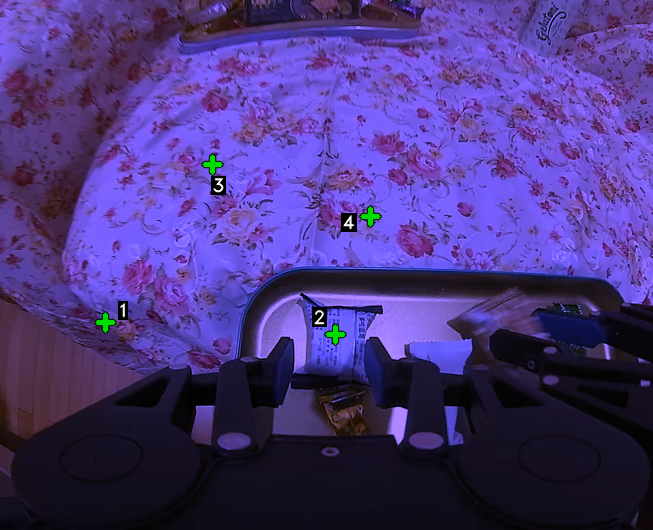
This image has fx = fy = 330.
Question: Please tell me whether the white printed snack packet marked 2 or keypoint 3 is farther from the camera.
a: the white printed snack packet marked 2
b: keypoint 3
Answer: b

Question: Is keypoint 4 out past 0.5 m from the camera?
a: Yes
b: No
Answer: b

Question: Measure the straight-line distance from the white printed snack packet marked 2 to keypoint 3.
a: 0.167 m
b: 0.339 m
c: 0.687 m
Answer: a

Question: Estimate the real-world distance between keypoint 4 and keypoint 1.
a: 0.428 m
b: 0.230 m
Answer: b

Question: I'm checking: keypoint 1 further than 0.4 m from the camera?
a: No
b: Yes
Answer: a

